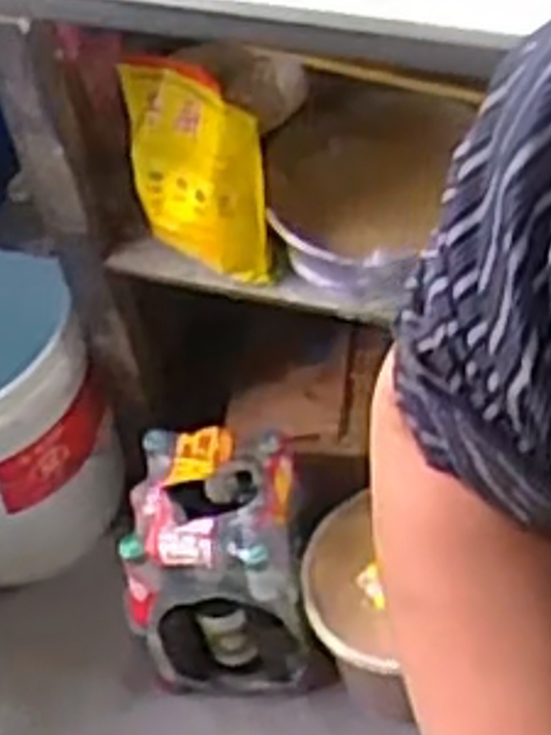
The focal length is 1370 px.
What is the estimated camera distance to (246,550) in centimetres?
145.3

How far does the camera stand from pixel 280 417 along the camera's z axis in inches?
64.44

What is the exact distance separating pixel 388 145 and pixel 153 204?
247mm

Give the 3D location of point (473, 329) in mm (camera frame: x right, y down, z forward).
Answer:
(56, -11, 386)

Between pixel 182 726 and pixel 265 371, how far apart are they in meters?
0.406

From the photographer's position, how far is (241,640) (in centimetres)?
158.1

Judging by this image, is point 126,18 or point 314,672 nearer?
point 126,18

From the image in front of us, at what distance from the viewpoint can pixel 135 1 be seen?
1082 millimetres

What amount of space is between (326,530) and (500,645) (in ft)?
3.463

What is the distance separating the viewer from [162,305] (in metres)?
1.525

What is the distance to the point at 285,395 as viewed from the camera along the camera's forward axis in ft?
5.404

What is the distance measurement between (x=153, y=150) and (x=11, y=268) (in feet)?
0.759

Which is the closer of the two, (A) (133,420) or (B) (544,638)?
(B) (544,638)

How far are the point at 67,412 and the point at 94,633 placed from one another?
0.420 m

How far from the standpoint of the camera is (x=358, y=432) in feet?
5.382

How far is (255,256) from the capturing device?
1338mm

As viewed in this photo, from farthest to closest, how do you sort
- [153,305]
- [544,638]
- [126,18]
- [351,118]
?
[153,305] > [351,118] > [126,18] > [544,638]

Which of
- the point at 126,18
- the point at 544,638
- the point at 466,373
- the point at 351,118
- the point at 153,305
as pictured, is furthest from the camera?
the point at 153,305

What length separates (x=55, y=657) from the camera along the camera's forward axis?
73.80 inches

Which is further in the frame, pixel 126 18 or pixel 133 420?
pixel 133 420

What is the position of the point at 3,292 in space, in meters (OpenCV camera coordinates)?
(-0.286, -0.080, 1.462)

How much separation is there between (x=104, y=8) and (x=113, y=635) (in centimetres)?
100.1

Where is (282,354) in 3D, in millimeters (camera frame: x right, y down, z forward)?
(9, -17, 1637)
